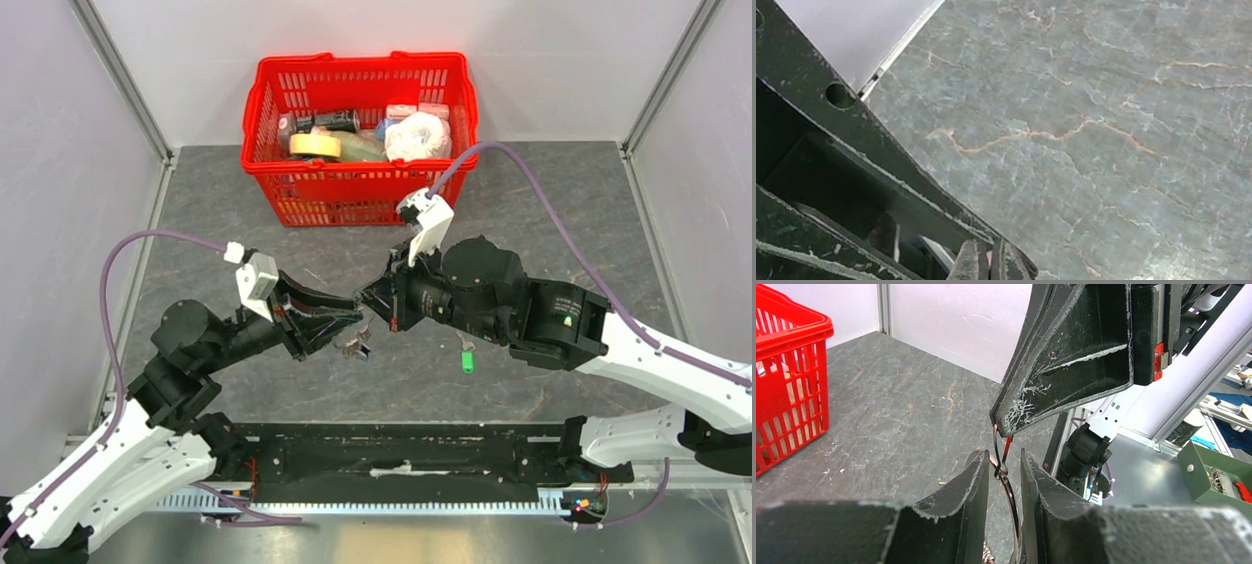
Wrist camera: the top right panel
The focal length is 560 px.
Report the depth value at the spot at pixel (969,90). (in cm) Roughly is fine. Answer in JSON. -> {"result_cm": 65}
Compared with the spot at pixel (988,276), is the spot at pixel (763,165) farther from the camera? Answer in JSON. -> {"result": true}
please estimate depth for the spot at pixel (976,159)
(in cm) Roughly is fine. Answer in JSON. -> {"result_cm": 61}
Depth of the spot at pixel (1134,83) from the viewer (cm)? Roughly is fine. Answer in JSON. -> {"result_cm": 56}
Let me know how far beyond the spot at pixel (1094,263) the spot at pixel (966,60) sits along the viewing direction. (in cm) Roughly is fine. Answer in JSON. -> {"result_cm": 17}
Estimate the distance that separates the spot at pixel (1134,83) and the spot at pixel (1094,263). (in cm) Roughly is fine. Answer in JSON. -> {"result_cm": 18}
